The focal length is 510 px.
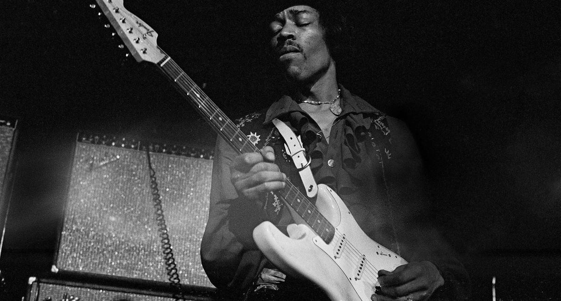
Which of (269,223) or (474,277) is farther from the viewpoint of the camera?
(474,277)

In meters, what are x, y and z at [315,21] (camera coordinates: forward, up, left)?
(1.84, 0.47, -0.13)

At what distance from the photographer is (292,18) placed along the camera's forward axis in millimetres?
1802

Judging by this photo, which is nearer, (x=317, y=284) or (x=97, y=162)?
(x=317, y=284)

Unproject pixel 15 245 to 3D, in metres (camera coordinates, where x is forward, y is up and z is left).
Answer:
(1.91, -0.36, 0.99)

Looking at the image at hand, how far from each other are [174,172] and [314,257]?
1.06 meters

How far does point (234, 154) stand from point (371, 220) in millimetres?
457

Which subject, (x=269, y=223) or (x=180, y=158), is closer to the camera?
(x=269, y=223)

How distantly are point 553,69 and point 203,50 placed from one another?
4.58ft

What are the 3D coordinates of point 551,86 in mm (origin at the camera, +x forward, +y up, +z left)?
(2016, 252, -1075)

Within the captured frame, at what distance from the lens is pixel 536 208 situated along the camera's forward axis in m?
2.01

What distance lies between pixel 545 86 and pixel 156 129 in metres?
1.60

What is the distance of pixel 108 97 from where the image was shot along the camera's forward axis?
6.95ft

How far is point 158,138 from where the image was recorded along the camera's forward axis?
2.17 metres

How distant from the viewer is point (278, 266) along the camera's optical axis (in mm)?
1190

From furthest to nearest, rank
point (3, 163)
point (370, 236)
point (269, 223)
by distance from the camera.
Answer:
point (3, 163) → point (370, 236) → point (269, 223)

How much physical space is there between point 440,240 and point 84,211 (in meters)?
1.33

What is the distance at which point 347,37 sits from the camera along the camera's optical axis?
2.00 meters

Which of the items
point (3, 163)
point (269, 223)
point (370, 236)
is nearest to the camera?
point (269, 223)

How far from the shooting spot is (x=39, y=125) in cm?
204

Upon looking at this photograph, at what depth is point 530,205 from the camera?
6.65 ft

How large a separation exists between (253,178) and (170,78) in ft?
1.15

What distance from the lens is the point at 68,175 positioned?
2.01 m
